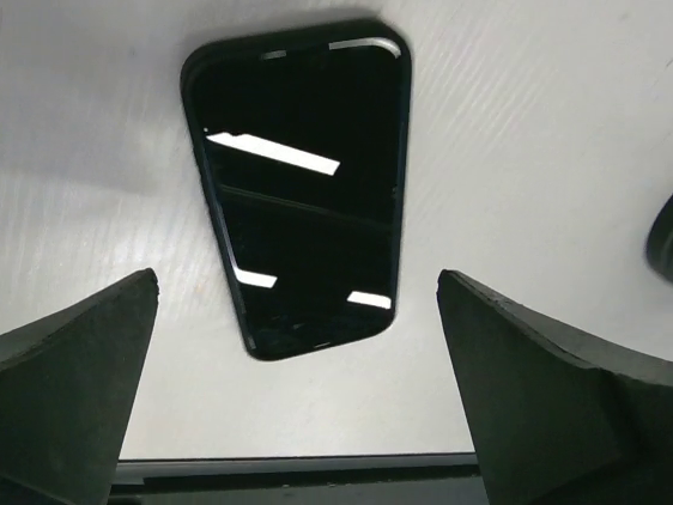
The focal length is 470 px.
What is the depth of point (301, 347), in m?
0.228
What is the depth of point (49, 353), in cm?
8.6
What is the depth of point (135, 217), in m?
0.172
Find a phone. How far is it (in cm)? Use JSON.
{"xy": [297, 113], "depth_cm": 15.4}
